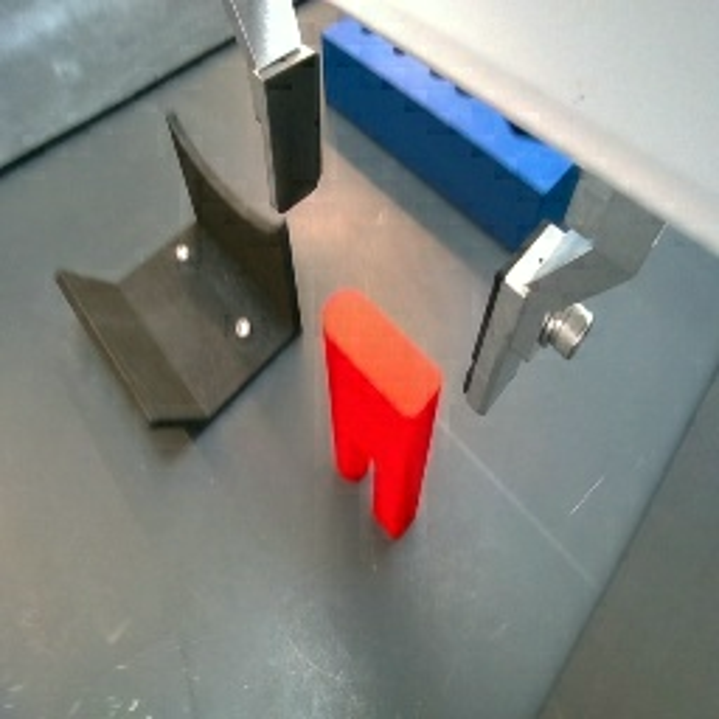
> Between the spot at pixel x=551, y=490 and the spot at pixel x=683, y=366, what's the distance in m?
0.120 meters
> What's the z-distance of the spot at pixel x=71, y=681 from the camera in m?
0.213 meters
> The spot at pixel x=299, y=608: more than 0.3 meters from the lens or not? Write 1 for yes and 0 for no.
0
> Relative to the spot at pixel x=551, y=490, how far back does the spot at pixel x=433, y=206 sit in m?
0.106 meters
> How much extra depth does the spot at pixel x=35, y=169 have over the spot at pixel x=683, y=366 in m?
0.105 meters
